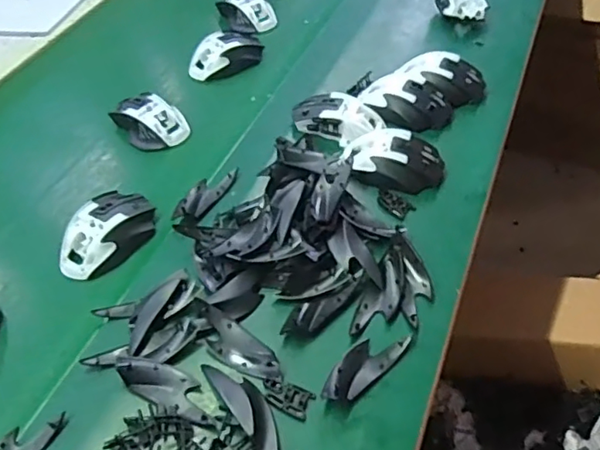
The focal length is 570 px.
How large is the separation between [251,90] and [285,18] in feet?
0.612

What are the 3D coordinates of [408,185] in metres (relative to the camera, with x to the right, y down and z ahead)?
(0.119, -0.044, 0.630)

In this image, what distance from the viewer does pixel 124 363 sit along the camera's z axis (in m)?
0.473

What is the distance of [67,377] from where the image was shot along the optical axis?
1.578 feet

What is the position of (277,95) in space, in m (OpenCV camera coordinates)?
(-0.031, -0.174, 0.770)

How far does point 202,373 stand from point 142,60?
37.41 inches

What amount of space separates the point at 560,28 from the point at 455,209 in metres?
0.980

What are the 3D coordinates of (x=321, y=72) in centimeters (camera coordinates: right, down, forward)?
(3.0, -21.6, 81.3)

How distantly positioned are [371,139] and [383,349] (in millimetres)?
257

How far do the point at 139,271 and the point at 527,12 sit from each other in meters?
0.719

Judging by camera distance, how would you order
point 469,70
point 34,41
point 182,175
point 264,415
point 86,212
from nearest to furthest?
point 264,415
point 86,212
point 182,175
point 469,70
point 34,41

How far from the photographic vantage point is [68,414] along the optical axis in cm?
46.2

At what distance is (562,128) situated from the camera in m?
1.528

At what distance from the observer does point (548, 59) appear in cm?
142.6

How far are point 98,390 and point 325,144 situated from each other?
38.0 centimetres

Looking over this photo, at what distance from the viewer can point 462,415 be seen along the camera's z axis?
903 millimetres

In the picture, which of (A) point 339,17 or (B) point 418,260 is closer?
(B) point 418,260

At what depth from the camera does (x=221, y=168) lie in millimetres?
662

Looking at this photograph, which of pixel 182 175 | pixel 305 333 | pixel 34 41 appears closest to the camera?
pixel 305 333

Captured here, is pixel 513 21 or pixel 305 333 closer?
pixel 305 333

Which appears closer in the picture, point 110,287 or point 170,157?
point 110,287

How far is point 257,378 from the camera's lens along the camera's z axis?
48.4cm

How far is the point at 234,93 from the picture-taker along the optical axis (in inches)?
30.43
